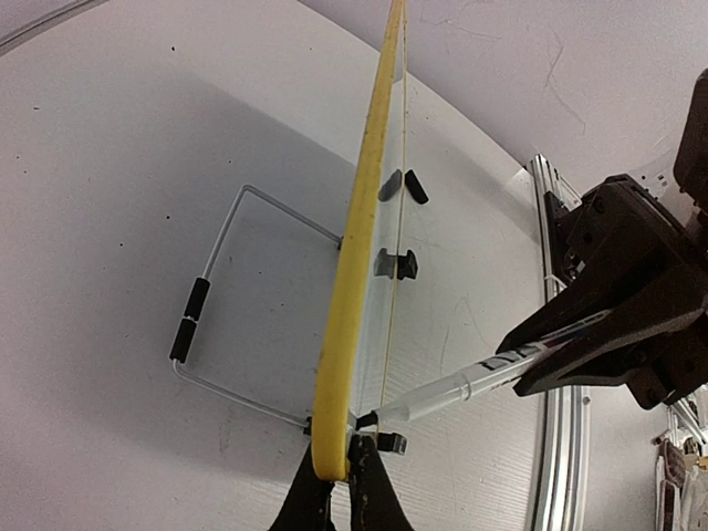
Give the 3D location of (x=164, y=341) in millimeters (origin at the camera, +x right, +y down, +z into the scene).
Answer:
(-116, 53, 219)

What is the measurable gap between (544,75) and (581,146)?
16.6 cm

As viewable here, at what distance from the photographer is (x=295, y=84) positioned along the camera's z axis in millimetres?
410

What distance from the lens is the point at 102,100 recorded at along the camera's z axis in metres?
0.270

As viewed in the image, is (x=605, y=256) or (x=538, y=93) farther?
(x=538, y=93)

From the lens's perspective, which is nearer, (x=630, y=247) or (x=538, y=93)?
(x=630, y=247)

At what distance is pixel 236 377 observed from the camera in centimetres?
23.3

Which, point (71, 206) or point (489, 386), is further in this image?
point (71, 206)

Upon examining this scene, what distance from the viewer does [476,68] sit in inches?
22.56

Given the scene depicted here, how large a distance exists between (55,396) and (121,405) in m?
0.043

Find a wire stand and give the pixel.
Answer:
[196,299]

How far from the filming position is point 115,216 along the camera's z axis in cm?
23.7

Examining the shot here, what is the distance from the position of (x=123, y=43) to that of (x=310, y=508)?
440 mm

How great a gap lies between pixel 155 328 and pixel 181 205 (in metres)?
0.099

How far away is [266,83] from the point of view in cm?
38.4

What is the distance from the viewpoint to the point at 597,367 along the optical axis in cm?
12.7

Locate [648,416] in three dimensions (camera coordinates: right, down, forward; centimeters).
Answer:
(57.3, 29.7, 50.4)

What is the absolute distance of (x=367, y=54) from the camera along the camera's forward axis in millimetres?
544
